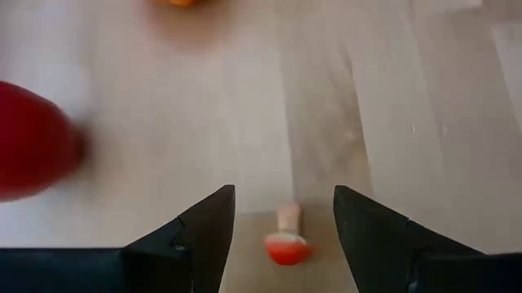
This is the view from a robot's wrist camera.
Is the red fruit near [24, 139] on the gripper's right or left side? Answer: Left
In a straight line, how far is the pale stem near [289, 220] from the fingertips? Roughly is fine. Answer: 2 in
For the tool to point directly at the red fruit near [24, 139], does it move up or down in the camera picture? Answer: Up
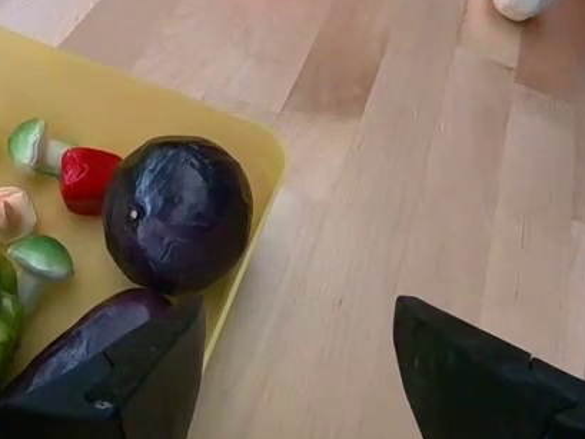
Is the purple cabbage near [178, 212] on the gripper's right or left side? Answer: Left
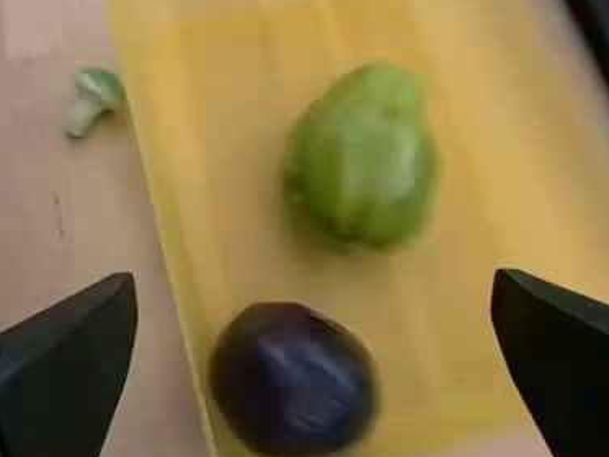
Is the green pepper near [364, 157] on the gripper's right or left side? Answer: Right
